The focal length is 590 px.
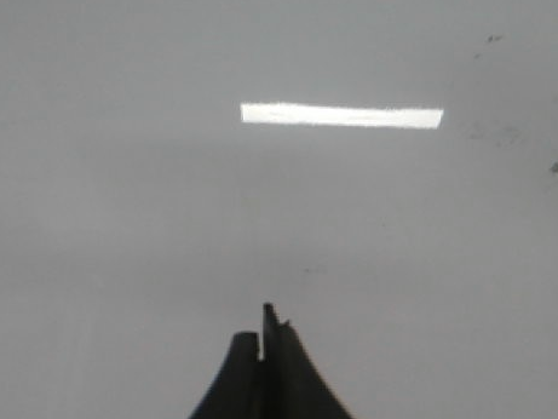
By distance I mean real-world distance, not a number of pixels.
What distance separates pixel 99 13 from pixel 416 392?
12.12 inches

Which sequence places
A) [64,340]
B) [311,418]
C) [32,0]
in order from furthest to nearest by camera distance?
[64,340]
[32,0]
[311,418]

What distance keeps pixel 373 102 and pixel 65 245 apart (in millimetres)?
213

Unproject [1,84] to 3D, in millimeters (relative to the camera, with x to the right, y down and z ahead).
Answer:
(-171, -77, 365)

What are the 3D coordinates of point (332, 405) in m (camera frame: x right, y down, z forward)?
(0.008, 0.028, 0.086)

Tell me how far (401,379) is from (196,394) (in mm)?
133

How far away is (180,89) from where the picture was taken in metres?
0.36

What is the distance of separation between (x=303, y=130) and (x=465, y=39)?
0.354 feet

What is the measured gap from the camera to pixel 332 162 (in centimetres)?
36.8

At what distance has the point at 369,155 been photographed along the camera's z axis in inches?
14.45

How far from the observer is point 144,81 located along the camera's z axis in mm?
364

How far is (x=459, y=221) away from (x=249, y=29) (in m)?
0.17

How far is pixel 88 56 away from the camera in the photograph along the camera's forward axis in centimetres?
36.2

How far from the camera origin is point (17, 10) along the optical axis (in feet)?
1.18

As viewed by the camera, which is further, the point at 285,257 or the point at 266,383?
the point at 285,257

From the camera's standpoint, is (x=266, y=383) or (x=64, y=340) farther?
(x=64, y=340)

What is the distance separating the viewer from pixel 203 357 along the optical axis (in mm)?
387

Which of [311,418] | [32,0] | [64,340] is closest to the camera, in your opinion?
[311,418]

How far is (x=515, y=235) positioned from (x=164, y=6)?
0.833 feet

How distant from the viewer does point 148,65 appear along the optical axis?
362 mm

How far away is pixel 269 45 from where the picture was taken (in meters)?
0.36

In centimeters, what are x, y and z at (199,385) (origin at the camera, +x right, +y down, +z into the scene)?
(-5.2, 11.5, 39.0)

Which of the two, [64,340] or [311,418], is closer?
[311,418]
